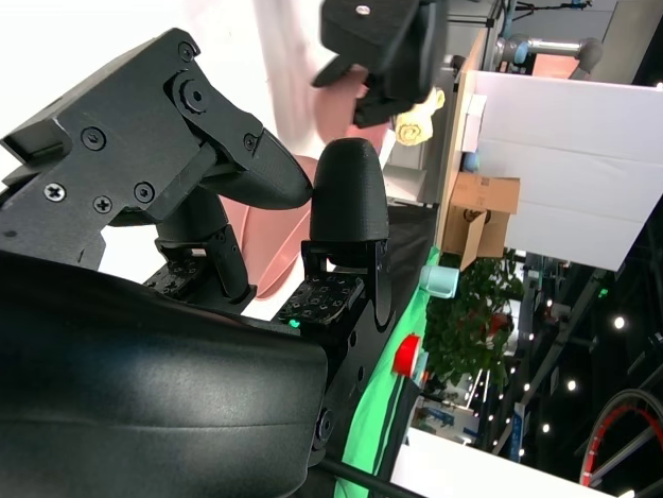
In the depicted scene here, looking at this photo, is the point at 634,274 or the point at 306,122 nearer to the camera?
the point at 306,122

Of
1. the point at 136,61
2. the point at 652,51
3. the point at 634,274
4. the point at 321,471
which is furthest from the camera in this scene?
the point at 634,274

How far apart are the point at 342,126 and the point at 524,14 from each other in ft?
8.501

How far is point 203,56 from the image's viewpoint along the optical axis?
0.298 meters

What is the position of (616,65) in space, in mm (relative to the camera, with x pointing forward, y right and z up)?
(3125, 2170, 1396)

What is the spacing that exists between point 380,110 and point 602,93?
1.551 meters

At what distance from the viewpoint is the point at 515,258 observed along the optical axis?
3.336 m

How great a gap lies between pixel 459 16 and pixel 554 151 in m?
0.673

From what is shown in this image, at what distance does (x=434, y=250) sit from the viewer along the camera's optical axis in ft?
3.763

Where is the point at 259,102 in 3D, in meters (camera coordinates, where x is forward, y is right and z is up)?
(0.388, -0.067, 0.135)

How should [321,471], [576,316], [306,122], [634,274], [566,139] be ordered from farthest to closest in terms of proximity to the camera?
[576,316] → [634,274] → [566,139] → [321,471] → [306,122]

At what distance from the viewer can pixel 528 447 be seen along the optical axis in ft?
15.265

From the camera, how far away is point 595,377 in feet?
12.850

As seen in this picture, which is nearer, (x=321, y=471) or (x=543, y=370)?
(x=321, y=471)

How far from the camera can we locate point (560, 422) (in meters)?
4.530

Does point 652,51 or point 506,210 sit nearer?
point 506,210

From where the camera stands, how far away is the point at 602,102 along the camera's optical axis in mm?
1553

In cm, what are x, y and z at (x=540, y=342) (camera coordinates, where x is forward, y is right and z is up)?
(456.3, 231.0, -103.3)

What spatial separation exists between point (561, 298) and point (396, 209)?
3.982 m

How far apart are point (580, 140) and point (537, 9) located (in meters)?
1.199

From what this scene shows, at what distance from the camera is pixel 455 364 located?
3341 mm

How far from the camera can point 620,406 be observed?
3435mm

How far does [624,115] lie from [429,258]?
1.110 meters
